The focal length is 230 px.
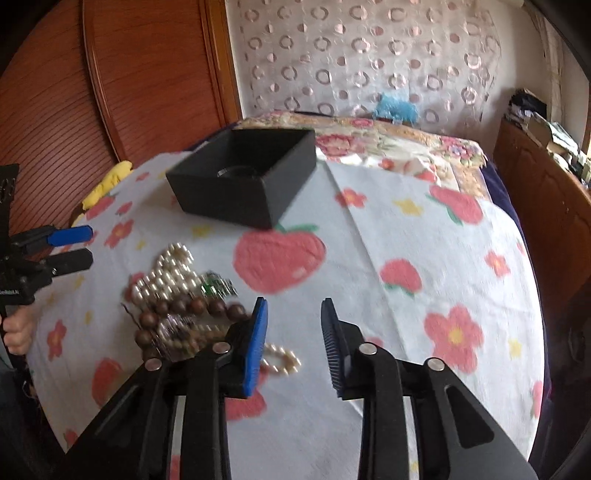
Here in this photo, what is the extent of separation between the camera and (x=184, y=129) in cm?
96.4

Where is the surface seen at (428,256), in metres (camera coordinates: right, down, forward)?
(0.118, 0.007, 0.176)

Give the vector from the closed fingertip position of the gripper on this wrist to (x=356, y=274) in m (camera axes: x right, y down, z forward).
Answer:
(0.047, -0.016, 0.043)

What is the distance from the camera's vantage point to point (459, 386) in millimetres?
49

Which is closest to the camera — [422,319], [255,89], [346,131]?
[422,319]

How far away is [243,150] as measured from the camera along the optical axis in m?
0.288

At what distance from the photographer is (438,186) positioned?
0.246 meters

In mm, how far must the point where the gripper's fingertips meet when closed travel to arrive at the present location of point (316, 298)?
36

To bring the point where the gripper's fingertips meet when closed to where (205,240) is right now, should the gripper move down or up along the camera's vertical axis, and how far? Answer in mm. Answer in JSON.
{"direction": "up", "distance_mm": 44}

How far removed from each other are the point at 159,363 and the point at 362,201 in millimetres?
227

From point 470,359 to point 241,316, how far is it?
0.168m

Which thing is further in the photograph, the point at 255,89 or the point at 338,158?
the point at 255,89

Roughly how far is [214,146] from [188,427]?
297mm

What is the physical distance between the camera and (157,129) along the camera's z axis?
0.808 meters

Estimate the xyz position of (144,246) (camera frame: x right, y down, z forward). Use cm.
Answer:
(-17.1, -0.3, 21.8)

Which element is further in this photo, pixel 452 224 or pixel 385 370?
pixel 452 224

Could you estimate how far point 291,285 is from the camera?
0.171 metres

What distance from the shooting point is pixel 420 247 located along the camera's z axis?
18.3cm

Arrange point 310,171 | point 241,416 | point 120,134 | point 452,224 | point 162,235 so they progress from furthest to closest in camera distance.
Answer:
1. point 120,134
2. point 310,171
3. point 162,235
4. point 452,224
5. point 241,416

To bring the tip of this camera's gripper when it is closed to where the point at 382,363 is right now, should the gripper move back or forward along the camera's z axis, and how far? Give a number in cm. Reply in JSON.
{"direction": "back", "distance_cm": 6.2}

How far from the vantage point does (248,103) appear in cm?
196.1

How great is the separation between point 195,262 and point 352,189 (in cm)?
18.4

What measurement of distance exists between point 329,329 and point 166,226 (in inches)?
8.91

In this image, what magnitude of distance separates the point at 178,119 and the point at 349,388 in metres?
1.245

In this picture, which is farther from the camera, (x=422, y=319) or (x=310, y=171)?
(x=310, y=171)

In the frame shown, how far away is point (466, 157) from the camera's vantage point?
2.757 feet

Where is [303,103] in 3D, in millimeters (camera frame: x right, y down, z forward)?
(82, -1352, 1801)
